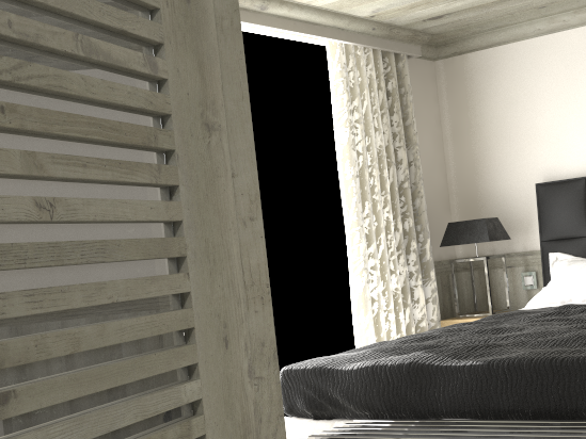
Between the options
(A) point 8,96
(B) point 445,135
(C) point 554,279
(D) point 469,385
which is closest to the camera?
(A) point 8,96

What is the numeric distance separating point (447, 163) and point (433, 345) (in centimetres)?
305

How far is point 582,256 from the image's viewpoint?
6.23m

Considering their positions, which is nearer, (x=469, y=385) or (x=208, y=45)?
(x=208, y=45)

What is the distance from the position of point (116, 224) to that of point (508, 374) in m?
2.25

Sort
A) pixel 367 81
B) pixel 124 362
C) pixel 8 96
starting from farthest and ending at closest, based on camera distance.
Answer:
pixel 367 81
pixel 124 362
pixel 8 96

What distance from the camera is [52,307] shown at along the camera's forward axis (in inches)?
57.6

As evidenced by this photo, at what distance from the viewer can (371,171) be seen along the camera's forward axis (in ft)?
20.9

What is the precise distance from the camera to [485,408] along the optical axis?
11.9 feet

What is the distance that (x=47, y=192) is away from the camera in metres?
1.52

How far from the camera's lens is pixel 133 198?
1716mm

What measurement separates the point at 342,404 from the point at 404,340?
679 mm

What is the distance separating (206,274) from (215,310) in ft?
0.24

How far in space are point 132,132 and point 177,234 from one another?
0.22 metres

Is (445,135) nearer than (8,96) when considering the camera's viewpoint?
No

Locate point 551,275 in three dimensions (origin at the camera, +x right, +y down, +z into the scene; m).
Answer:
(1.77, 0.39, 6.31)

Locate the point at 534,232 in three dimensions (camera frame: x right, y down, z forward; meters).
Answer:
(1.74, 0.10, 6.66)

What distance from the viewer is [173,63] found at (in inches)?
72.7

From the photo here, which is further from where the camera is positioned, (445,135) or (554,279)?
(445,135)

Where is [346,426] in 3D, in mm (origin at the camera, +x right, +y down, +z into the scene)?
(218, 860, 3917)

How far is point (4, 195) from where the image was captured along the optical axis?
1.40 metres

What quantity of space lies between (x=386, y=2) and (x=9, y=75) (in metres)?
4.62

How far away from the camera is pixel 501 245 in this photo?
686 centimetres
